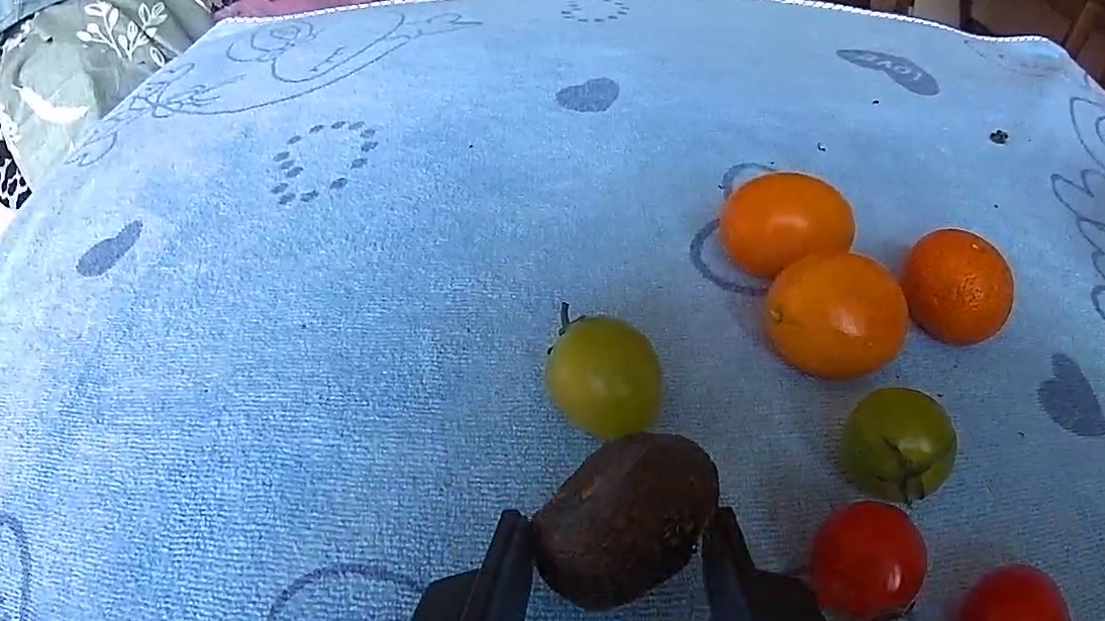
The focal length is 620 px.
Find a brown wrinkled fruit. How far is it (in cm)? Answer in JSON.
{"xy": [631, 514], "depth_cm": 10.8}
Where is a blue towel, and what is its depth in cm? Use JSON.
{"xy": [232, 396], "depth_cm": 15.6}
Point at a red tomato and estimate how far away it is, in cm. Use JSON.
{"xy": [867, 564], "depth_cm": 11.8}
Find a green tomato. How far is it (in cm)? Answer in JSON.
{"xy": [901, 446], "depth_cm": 13.4}
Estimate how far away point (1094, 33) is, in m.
1.254
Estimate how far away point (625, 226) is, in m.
0.217
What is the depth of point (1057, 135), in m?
0.306
